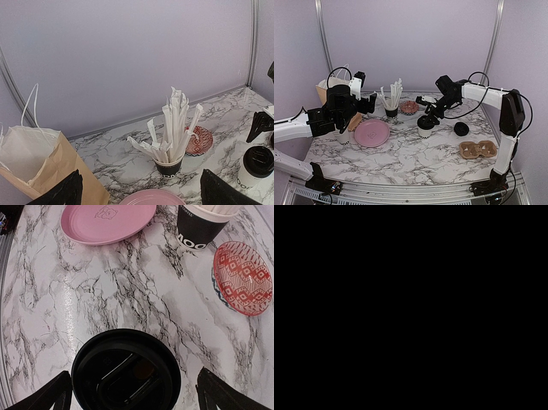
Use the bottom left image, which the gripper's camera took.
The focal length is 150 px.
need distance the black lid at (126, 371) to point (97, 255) approx. 21.5 cm
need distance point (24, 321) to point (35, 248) approx. 16.6 cm
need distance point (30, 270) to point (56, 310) approx. 12.3 cm
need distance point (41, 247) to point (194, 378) approx. 39.2 cm
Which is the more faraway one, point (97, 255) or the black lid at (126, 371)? point (97, 255)
